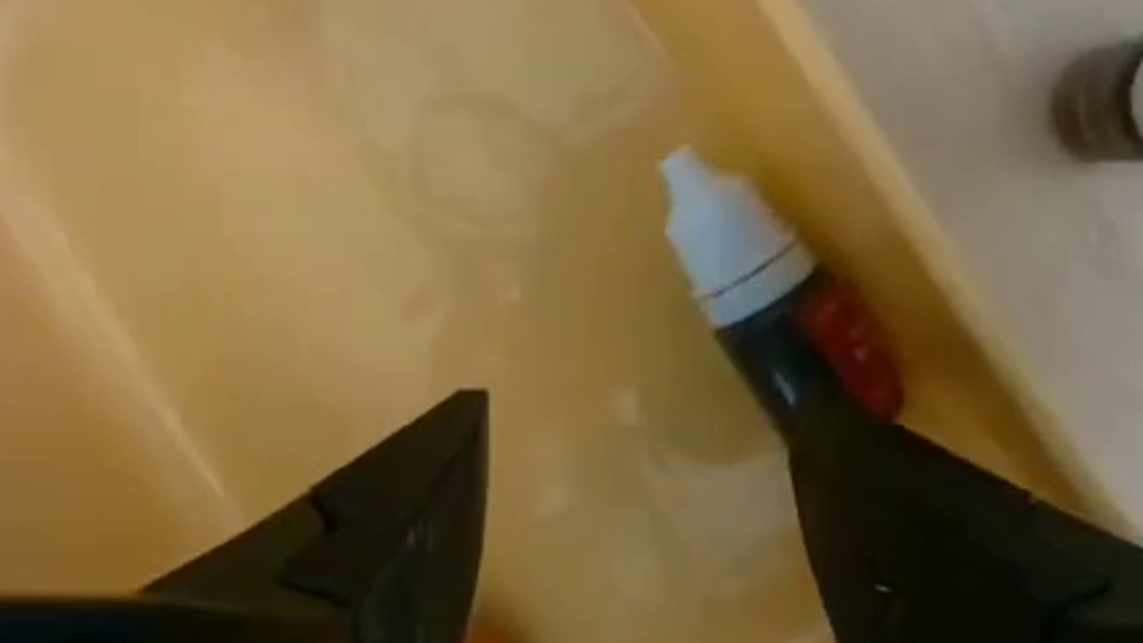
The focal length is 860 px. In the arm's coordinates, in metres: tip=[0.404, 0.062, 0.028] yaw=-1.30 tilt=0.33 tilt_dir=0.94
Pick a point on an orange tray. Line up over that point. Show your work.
Orange tray: pixel (168, 187)
Going straight down, the gripper lands at: (672, 380)
Offset right in the image ≈ -0.087 m
Offset up in the image ≈ 0.031 m
Image right, in the arm's axes = (cos(yaw), sin(yaw)) = (cos(-1.30), sin(-1.30)) = (0.267, -0.964)
Image up, in the arm's axes = (-sin(yaw), cos(yaw)) = (0.964, 0.267)
Move = offset right × image right + offset up × image up = -0.087 × (0.267, -0.964) + 0.031 × (0.964, 0.267) = (0.007, 0.092) m
Goal = tip + move = (0.404, 0.062) + (0.007, 0.092) = (0.411, 0.154) m
Distance to move = √(0.007² + 0.092²) = 0.092 m
Already lined up (within 0.02 m)? 0.092 ≥ 0.02, so no
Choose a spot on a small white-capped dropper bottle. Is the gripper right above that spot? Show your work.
Small white-capped dropper bottle: pixel (748, 306)
Going straight down, the gripper lands at: (672, 380)
Offset right in the image ≈ 0.012 m
Offset up in the image ≈ 0.013 m
Image right, in the arm's axes = (cos(yaw), sin(yaw)) = (cos(-1.30), sin(-1.30)) = (0.267, -0.964)
Image up, in the arm's axes = (-sin(yaw), cos(yaw)) = (0.964, 0.267)
Move = offset right × image right + offset up × image up = 0.012 × (0.267, -0.964) + 0.013 × (0.964, 0.267) = (0.016, -0.008) m
Goal = tip + move = (0.404, 0.062) + (0.016, -0.008) = (0.420, 0.054) m
Distance to move = √(0.016² + (-0.008)²) = 0.018 m
Lined up (within 0.02 m)? 0.018 < 0.02, so yes
